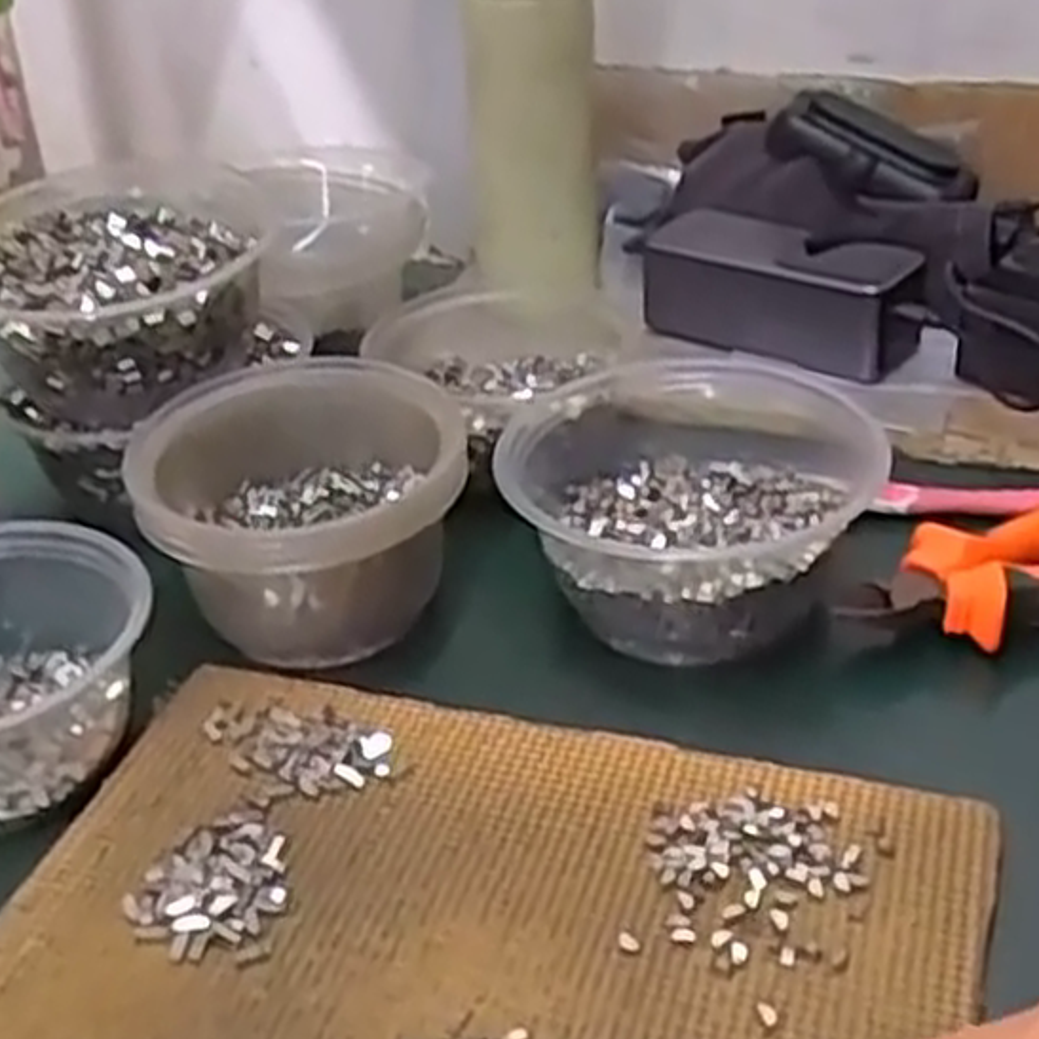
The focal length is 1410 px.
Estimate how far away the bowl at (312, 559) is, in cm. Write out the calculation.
Opposite edges: (123, 474), (468, 474)
Actual span ≈ 12.5 cm
Apparent span = 468 − 123 = 345 px
Distance = focal length × actual span ÷ apparent span = 1410 × 12.5 ÷ 345 = 51.1 cm
